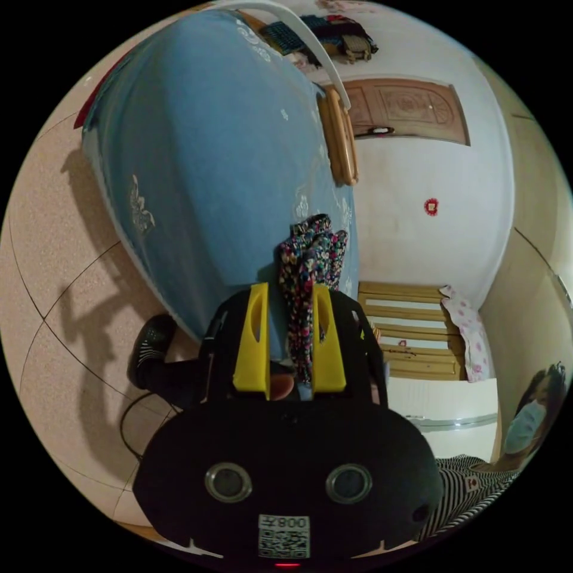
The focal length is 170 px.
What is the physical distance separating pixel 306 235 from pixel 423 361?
3.291 m

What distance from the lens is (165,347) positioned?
66.8 centimetres

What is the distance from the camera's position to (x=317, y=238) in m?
0.353

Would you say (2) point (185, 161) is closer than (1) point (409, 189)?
Yes

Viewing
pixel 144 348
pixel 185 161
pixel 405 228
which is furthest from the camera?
pixel 405 228

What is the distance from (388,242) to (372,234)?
0.403m

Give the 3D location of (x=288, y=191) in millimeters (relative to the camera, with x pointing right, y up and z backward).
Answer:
(-2, 210, -311)

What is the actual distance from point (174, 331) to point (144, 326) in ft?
0.543

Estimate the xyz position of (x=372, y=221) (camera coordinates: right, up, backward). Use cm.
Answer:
(177.7, 153.5, -314.9)

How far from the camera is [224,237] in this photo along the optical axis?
8.19 inches

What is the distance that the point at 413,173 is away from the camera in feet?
6.931

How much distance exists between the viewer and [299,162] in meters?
0.346

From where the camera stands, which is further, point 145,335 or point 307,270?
point 145,335

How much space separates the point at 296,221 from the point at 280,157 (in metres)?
0.142

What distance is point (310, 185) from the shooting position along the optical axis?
414 mm

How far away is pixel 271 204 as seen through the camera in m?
0.265

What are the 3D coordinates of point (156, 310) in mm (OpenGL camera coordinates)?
(-682, -87, -703)

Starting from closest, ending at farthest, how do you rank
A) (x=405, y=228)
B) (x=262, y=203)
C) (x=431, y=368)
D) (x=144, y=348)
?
(x=262, y=203), (x=144, y=348), (x=431, y=368), (x=405, y=228)

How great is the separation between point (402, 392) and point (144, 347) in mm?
3103

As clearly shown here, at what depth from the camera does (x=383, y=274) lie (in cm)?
377.4

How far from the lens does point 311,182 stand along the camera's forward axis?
0.424 m

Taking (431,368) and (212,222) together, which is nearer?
(212,222)

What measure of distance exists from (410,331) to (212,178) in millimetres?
3704
